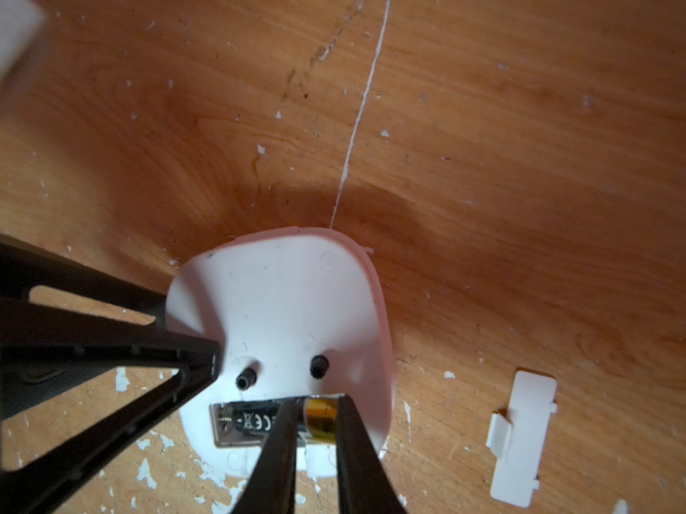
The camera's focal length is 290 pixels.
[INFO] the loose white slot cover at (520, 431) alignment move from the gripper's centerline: 9.3 centimeters to the right and 4.2 centimeters down
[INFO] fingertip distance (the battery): 0.8 centimeters
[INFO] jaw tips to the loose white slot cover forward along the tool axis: 2.3 centimeters
